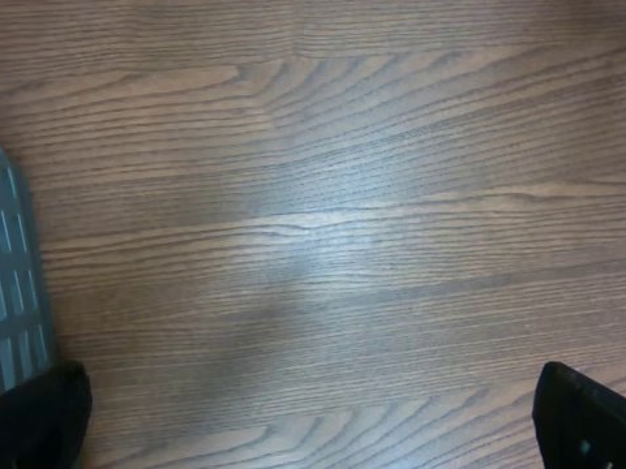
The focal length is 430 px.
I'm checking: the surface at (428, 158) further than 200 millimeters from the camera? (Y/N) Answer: Y.
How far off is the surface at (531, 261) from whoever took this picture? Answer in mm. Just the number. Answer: 360
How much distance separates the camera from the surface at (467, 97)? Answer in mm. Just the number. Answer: 356
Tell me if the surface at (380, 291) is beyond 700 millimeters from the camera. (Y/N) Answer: N.
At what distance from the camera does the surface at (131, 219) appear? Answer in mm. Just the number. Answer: 319
